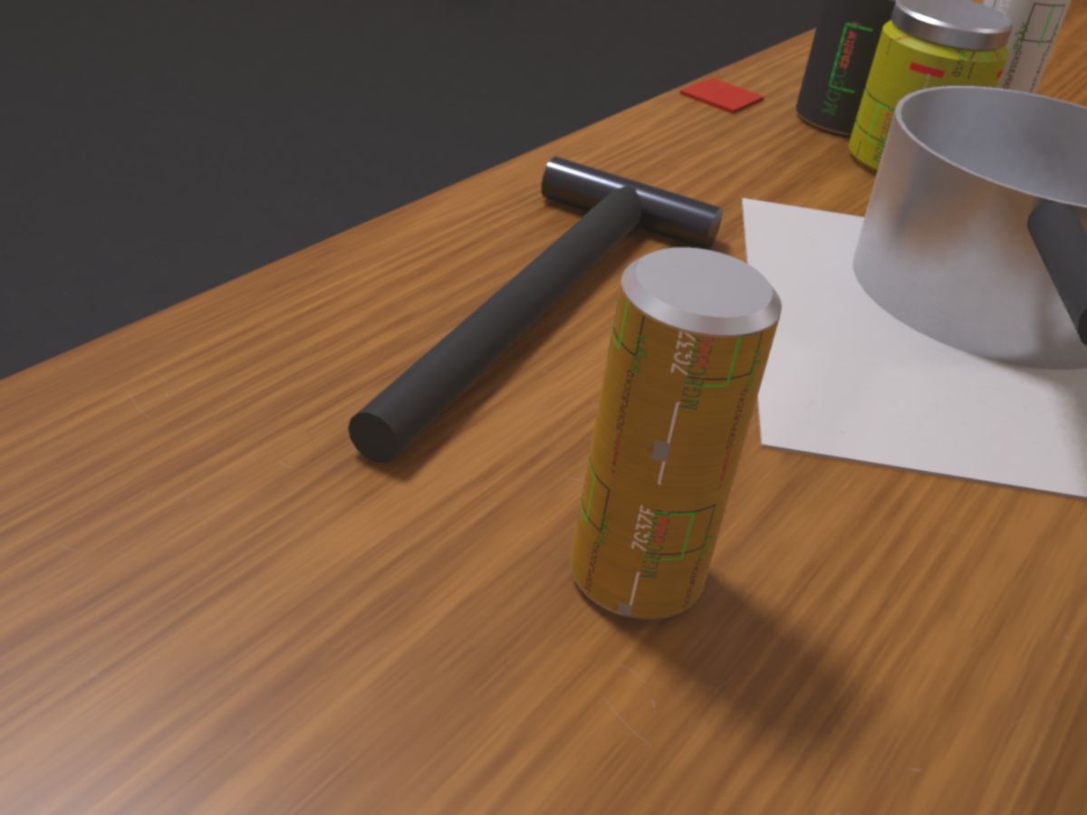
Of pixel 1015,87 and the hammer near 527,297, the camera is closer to the hammer near 527,297.
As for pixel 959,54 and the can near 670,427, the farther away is pixel 959,54.
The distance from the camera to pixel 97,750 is 353 millimeters.
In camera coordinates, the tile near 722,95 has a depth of 898 millimeters.
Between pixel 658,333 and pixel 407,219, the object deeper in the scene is pixel 407,219.
